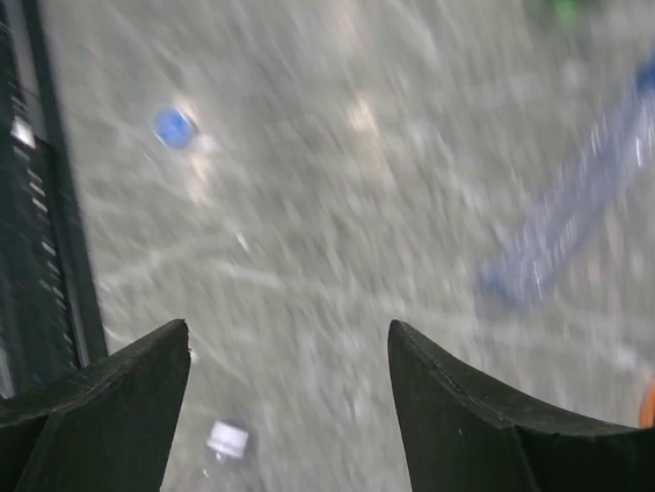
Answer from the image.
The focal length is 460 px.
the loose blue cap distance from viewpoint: 373 mm
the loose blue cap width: 36 mm
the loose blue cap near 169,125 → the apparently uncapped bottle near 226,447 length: 277 mm
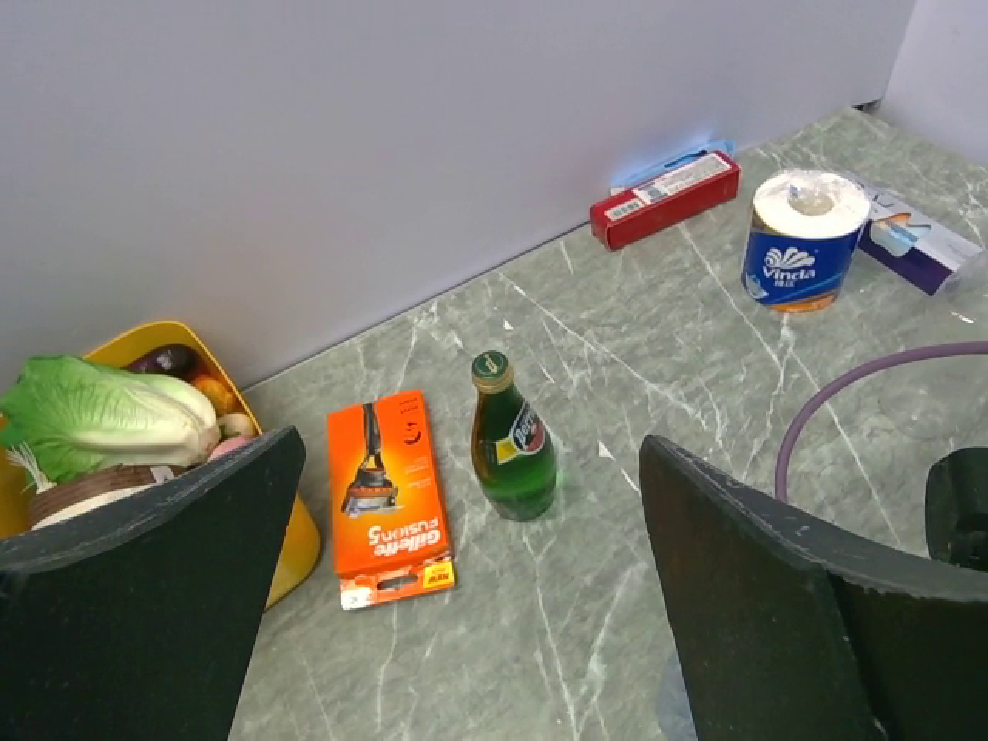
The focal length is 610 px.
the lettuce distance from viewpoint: 488 mm
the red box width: 62 mm
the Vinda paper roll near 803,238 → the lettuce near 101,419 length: 636 mm
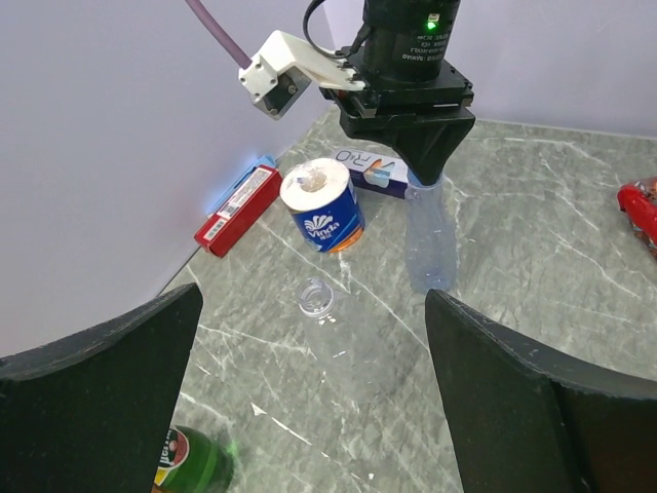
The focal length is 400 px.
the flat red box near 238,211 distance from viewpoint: 692 mm
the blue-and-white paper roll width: 96 mm
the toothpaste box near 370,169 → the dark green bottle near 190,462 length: 479 mm
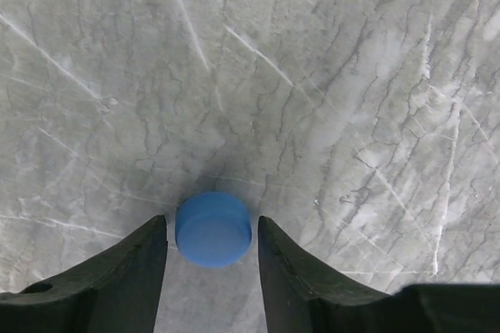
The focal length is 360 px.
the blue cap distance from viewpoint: 137 mm
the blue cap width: 30 mm
